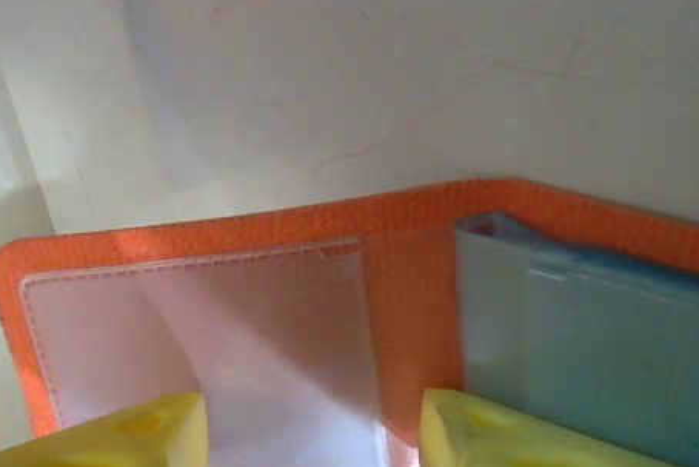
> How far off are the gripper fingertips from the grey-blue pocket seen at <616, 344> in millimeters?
46
